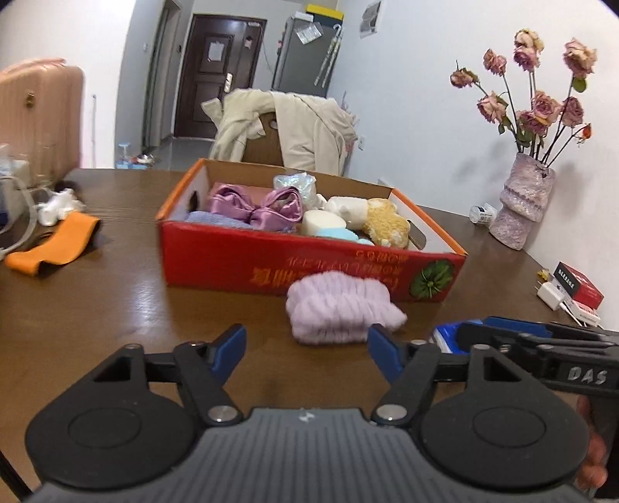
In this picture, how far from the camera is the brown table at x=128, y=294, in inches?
9.1 inches
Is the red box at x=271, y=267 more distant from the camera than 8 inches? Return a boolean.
true
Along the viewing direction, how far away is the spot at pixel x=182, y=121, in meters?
3.878 meters
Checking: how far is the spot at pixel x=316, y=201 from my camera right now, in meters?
0.436 meters
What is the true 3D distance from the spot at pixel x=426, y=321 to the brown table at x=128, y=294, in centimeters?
30.9 centimeters
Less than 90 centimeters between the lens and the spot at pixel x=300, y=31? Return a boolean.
false
